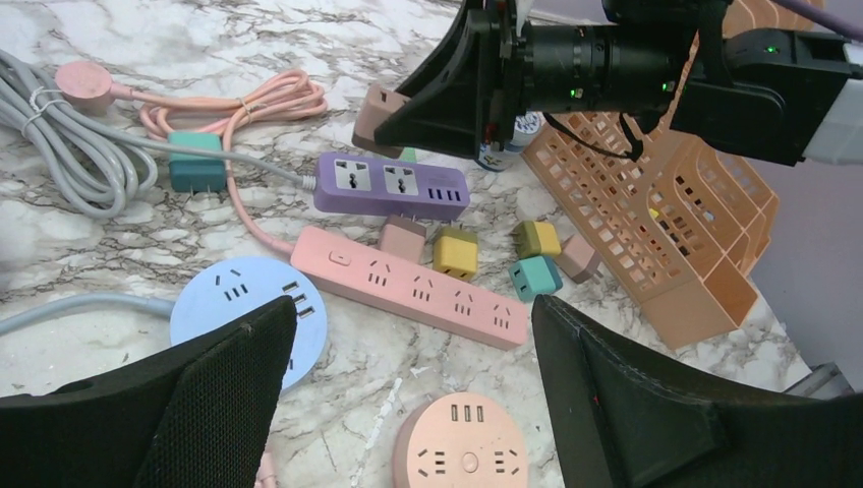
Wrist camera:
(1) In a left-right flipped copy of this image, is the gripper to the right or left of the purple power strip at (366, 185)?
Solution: left
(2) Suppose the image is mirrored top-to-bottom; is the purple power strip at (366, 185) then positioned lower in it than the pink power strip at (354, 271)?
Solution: yes
